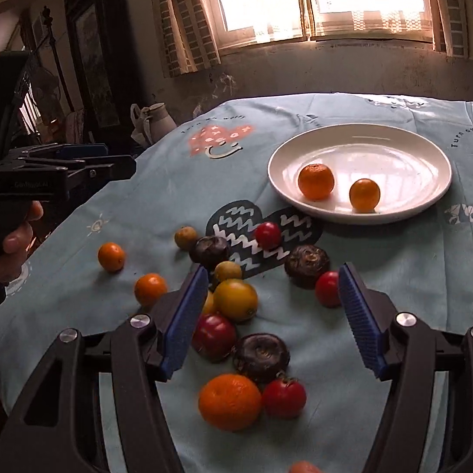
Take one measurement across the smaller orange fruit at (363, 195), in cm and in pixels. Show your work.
Physical span ≈ 3.6 cm
Opposite edges: (348, 195), (380, 195)
Span in the image = 380 − 348 = 32 px
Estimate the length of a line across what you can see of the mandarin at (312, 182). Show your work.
Physical span ≈ 4.6 cm
Opposite edges: (297, 182), (335, 182)
Span in the image = 335 − 297 = 38 px
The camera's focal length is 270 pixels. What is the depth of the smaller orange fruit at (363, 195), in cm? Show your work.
Depth = focal length × physical span ÷ span in the image = 270 × 3.6 ÷ 32 = 30.4 cm
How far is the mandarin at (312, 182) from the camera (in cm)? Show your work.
Depth = focal length × physical span ÷ span in the image = 270 × 4.6 ÷ 38 = 32.7 cm
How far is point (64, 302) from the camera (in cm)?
25.2
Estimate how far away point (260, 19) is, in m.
1.039
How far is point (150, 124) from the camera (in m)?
1.055
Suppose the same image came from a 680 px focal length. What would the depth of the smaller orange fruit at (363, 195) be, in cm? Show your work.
Depth = focal length × physical span ÷ span in the image = 680 × 3.6 ÷ 32 = 76.5 cm
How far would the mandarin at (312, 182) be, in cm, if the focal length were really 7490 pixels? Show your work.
Depth = focal length × physical span ÷ span in the image = 7490 × 4.6 ÷ 38 = 906.7 cm
